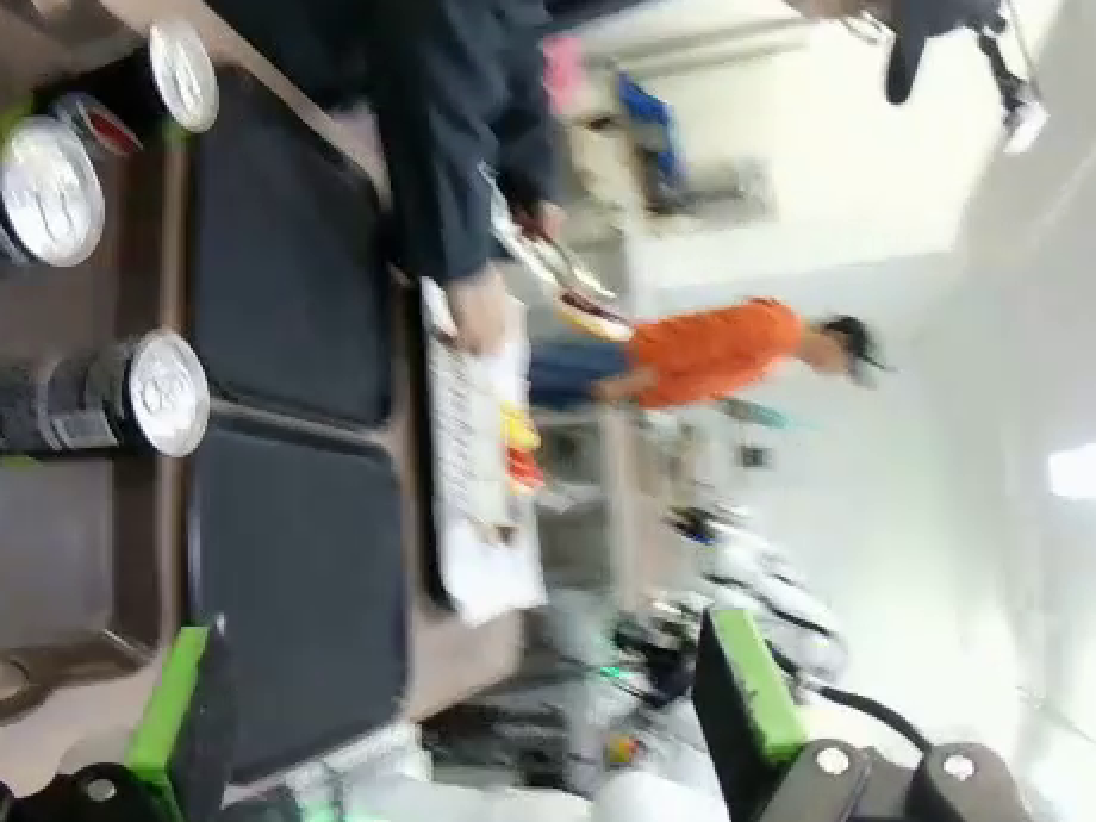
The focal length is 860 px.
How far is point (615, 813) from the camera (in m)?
0.863
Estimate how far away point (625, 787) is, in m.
0.884
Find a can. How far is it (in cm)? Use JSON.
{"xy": [134, 391], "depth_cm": 34.2}
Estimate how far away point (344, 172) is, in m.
0.824
